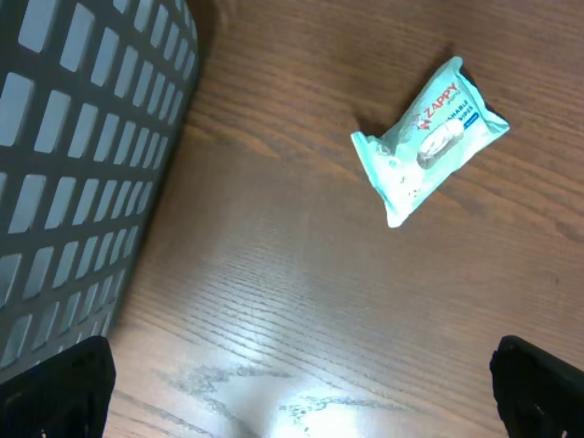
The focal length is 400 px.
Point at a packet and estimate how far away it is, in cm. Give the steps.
Location: (448, 127)
Opposite edges: (371, 183), (482, 98)
Size in pixels = √((482 - 371)² + (183 - 98)²) = 140 px
Real size ≈ 10.4 cm
Depth = focal length · real size / size in pixels = 400 · 10.4 / 140 = 29.7 cm
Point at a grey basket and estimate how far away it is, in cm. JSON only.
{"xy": [50, 80], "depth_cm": 15.7}
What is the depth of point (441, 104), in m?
0.299
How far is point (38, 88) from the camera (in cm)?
15.1
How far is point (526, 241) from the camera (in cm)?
33.3
